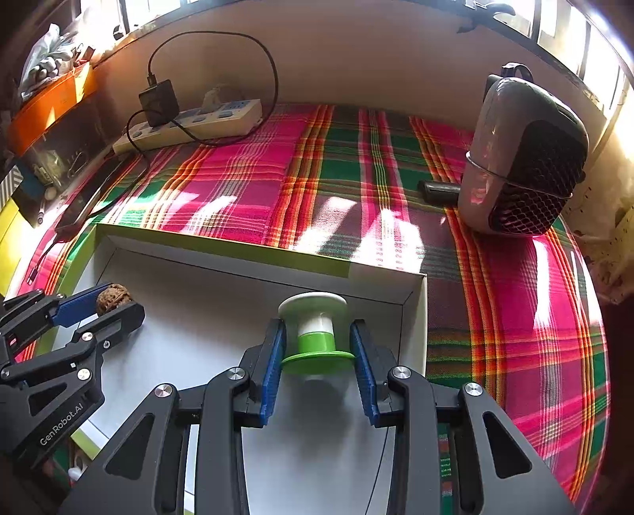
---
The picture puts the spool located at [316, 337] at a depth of 10.2 centimetres.
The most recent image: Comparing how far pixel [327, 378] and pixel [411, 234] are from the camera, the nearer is pixel [327, 378].
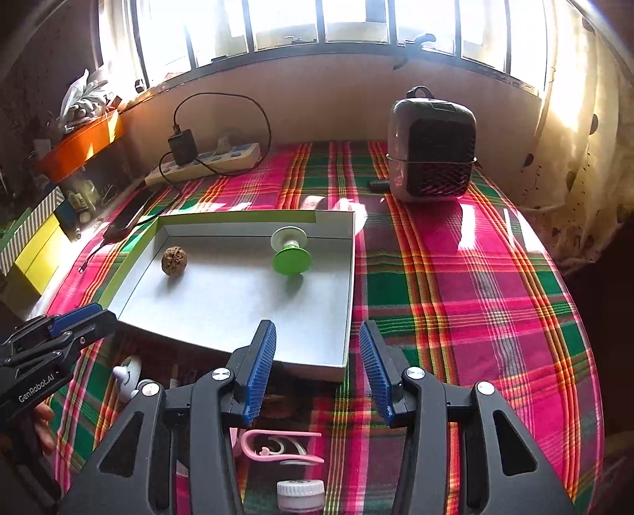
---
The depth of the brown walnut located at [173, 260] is 21.8 centimetres.
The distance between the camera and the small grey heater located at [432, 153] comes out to 22.7 centimetres.
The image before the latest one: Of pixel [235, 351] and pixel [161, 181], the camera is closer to pixel [235, 351].
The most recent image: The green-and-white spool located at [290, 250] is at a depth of 19.7 centimetres.
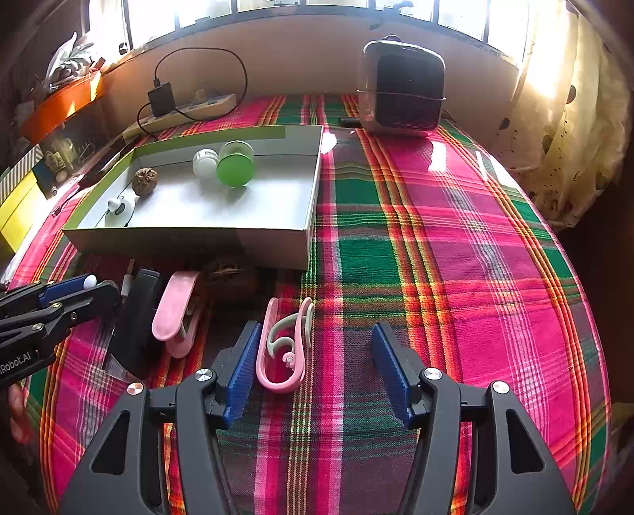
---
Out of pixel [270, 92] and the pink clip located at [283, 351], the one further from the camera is pixel [270, 92].
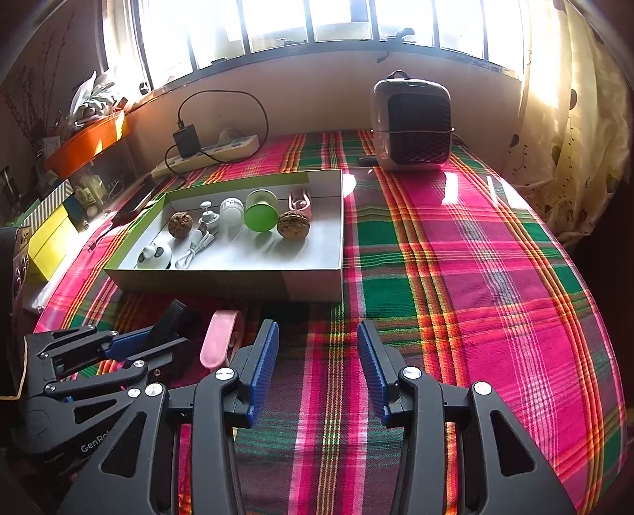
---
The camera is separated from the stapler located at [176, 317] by 14.9 centimetres.
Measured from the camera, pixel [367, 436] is 10.8 centimetres away.
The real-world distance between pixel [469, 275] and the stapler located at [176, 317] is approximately 22.9 centimetres.
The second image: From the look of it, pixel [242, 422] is 6.3 centimetres from the camera.
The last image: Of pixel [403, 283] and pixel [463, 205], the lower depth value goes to pixel [403, 283].
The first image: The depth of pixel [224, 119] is 24.3 centimetres.
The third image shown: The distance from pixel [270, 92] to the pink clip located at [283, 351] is 52.5 centimetres.
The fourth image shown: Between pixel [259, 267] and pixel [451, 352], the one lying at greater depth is pixel [259, 267].
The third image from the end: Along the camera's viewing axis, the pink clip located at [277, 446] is 11.6 centimetres out.
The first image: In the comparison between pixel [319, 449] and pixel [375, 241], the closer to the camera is pixel [319, 449].
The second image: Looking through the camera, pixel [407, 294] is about 19.9 centimetres away.
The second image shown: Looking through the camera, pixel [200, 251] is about 25.5 centimetres away.
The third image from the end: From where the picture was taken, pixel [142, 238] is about 23.4 centimetres away.
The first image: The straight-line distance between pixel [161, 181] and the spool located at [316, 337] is 23.6 centimetres.
